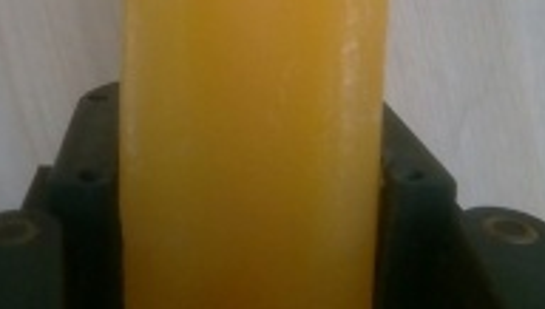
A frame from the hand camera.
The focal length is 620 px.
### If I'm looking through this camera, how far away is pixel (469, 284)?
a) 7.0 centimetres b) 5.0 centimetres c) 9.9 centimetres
a

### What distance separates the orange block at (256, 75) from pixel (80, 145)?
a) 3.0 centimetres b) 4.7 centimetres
a

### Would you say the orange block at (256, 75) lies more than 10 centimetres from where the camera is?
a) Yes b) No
b

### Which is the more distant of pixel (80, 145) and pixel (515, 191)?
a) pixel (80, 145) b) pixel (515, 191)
b

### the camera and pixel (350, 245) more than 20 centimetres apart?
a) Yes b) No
b

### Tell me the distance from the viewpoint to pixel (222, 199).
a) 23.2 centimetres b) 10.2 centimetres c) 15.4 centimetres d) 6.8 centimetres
d

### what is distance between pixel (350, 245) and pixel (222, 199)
1.6 centimetres

